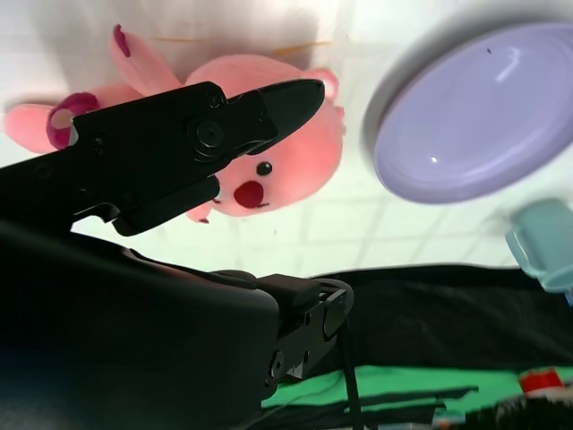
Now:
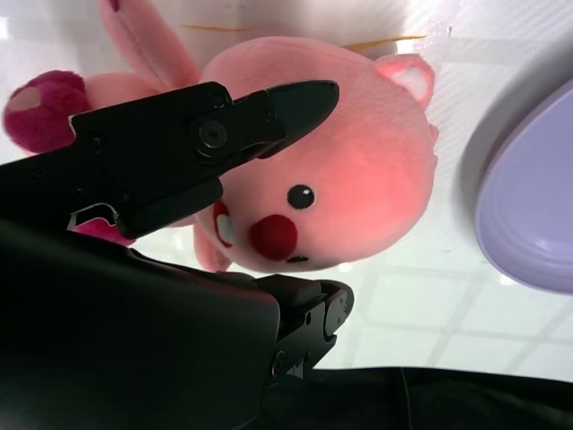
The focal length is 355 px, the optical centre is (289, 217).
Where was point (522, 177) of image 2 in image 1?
[403, 130]
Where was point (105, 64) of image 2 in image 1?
[86, 69]
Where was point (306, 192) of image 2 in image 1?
[267, 165]
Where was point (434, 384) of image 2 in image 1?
[363, 285]
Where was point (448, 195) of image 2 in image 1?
[356, 145]
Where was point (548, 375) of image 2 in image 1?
[436, 261]
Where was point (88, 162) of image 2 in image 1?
on the gripper
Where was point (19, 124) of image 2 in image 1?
[64, 139]
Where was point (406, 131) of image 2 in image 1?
[323, 122]
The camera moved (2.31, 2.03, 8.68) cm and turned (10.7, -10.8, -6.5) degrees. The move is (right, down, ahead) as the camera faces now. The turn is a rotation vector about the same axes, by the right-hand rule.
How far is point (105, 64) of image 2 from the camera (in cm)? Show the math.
In image 1: (86, 69)
Lens distortion: small
Corrected for the turn = (86, 69) rotated by (-10.7, 10.8, 6.5) degrees = (187, 135)
Shift in x = 187 - 105 = 82 px
Pixels from centre = 187 - 289 = -102 px
Depth = (focal length · move right - pixels from centre · move ahead) / shift = (355 · 2.31 - (-102) · 8.68) / 82 = (820.05 - (-885.36)) / 82 = 1705.41 / 82 = 20.8 cm
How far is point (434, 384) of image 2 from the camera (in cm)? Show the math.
In image 1: (363, 285)
Lens distortion: small
Corrected for the turn = (363, 285) rotated by (-10.7, 10.8, 6.5) degrees = (430, 377)
Shift in y = 377 - 384 = -7 px, too small to triangulate
Depth by eye ≈ 73.5 cm
